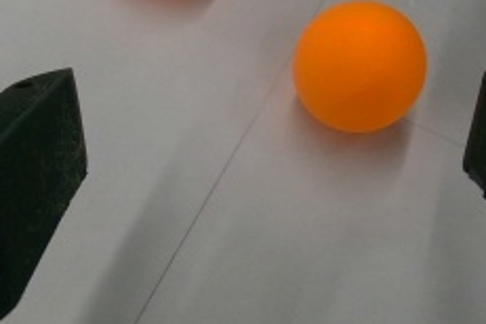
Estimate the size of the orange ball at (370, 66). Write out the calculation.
Real size ≈ 3.8 cm
Edges: (293, 66), (426, 66)
Apparent size = 426 - 293 = 133 px
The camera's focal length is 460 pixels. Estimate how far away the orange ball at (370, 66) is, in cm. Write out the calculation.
Depth = focal length × real size / apparent size = 460 × 3.8 / 133 = 13.1 cm
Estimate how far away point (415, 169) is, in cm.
14.9
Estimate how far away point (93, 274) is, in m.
0.121
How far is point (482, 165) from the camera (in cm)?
9.4
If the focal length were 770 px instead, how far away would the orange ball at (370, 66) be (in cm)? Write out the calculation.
Depth = focal length × real size / apparent size = 770 × 3.8 / 133 = 22.0 cm
